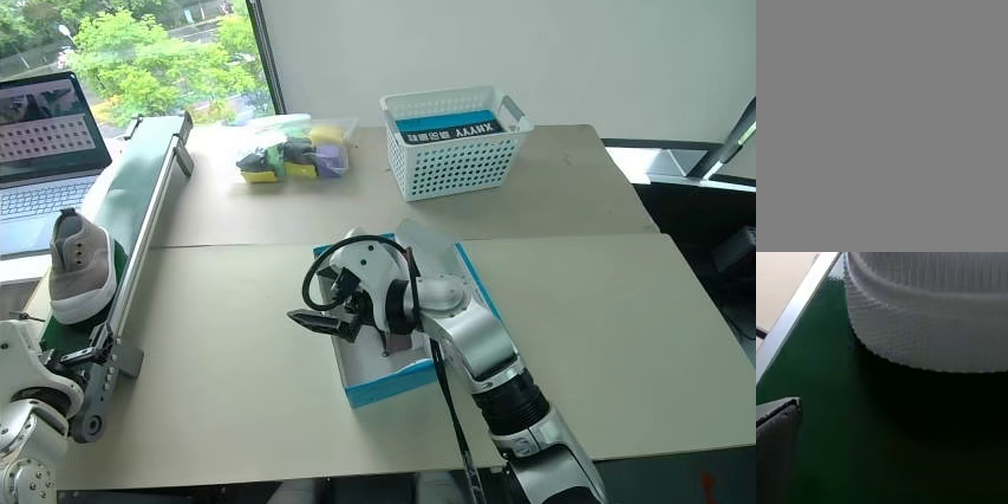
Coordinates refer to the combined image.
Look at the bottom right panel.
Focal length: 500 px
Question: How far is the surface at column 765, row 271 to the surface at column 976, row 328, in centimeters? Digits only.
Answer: 17

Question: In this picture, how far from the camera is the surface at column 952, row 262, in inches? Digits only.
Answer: 4

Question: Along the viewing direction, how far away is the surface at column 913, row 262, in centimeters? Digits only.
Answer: 11

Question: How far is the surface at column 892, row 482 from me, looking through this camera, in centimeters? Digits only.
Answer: 12

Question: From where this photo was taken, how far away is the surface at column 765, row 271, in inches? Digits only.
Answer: 10

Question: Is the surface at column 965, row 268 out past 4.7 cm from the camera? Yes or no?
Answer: Yes.

